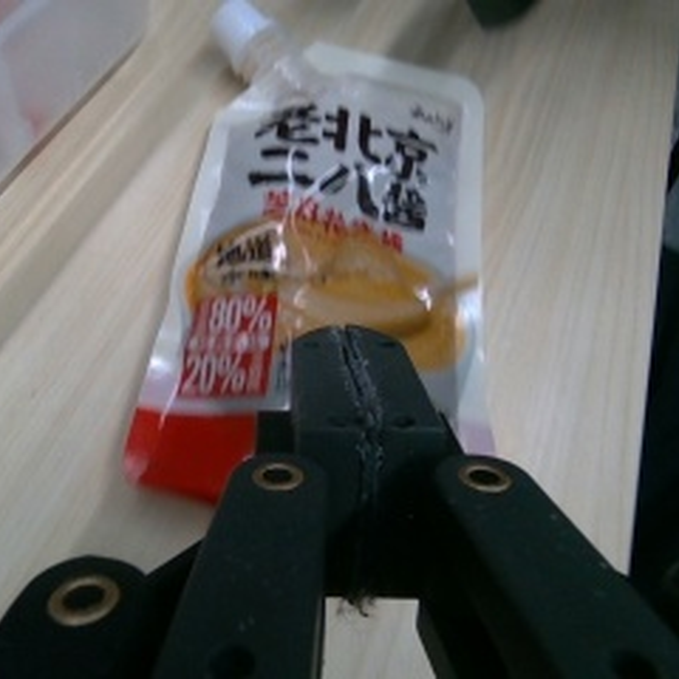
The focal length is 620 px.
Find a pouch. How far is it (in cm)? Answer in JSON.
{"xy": [332, 213], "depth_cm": 17.6}
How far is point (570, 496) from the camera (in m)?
0.167
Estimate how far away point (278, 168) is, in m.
0.181
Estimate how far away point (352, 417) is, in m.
0.077
